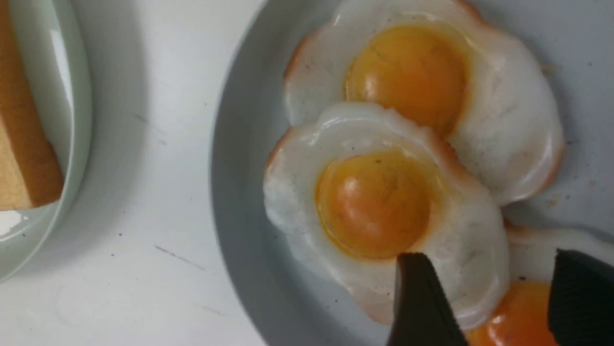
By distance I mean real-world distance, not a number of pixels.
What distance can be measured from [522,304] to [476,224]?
35mm

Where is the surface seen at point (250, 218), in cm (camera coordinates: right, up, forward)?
(-2.6, -1.5, 17.0)

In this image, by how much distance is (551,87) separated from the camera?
0.140m

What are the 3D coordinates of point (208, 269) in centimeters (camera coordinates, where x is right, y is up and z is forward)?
(-4.6, -3.8, 18.5)

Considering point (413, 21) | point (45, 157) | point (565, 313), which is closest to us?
point (565, 313)

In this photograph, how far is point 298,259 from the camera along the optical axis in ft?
0.554

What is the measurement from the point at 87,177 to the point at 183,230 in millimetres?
47

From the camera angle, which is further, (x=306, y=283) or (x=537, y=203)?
(x=306, y=283)

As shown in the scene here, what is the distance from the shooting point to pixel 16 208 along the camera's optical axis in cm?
17.2

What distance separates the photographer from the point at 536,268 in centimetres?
14.9

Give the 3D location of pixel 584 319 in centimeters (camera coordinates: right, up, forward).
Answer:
(6.0, -3.1, 9.7)

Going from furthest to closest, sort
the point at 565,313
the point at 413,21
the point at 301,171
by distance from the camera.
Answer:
the point at 301,171, the point at 413,21, the point at 565,313

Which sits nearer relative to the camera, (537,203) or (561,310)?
(561,310)

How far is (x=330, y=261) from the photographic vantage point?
166 millimetres

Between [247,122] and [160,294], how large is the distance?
0.091 meters

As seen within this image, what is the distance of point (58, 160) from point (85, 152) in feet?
0.042

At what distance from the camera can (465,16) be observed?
13.5 cm

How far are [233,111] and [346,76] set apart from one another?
4.2 cm

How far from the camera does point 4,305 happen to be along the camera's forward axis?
21.4cm

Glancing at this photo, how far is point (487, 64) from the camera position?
138 mm

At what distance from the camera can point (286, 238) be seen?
0.550 ft

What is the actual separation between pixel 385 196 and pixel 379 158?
1.3cm

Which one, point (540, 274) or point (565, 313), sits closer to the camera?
point (565, 313)
